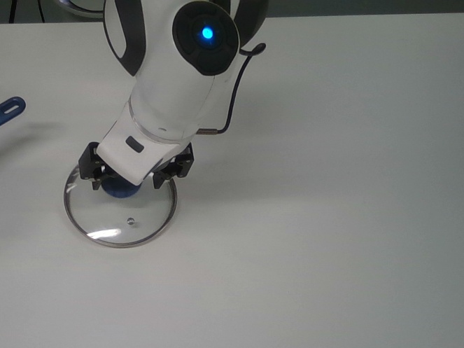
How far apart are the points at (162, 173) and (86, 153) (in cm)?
10.7
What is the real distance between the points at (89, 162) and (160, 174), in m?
0.10
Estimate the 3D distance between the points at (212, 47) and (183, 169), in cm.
28.1
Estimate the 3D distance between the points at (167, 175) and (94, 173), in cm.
10.3
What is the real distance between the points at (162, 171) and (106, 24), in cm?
22.9
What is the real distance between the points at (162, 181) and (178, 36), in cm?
33.0
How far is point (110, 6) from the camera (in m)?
0.65
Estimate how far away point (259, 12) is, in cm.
67.0
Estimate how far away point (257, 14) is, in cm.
67.1
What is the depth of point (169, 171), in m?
0.87
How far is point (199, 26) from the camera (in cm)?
58.3
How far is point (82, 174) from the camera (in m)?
0.83
